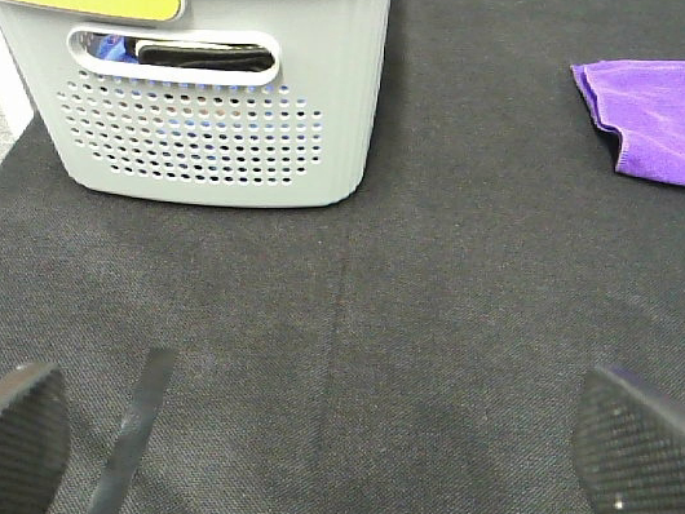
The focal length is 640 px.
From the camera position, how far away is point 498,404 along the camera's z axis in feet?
1.212

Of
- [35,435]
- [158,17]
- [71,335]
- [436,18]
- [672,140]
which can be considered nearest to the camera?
[35,435]

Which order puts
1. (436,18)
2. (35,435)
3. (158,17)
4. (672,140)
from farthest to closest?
(436,18) → (672,140) → (158,17) → (35,435)

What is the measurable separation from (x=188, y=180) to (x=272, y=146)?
7.3 centimetres

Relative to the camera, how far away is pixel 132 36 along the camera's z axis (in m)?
0.359

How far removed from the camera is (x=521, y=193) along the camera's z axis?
0.468 metres

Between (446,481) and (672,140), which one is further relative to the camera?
(672,140)

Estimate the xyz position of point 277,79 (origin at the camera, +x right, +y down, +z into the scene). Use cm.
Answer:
(-3.7, -10.2, 36.3)

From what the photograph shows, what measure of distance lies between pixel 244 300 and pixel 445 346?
0.132 m

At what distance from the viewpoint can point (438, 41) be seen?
586 mm

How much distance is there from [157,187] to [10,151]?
0.151 meters

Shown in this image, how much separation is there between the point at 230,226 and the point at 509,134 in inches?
9.08

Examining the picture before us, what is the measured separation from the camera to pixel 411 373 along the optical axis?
1.253ft

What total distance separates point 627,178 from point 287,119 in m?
0.259

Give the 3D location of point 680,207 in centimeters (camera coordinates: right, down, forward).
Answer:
(23.7, -3.5, 45.8)

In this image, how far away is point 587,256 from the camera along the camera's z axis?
0.432 meters

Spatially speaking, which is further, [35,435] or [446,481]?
[446,481]

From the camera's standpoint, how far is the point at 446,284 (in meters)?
0.419

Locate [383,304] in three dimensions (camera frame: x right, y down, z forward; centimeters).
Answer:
(2.6, 3.0, 41.2)

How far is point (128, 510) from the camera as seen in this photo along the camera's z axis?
0.337 m

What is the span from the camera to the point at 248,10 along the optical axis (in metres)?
0.328

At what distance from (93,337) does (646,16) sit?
0.558 metres

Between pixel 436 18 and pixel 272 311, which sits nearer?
pixel 272 311
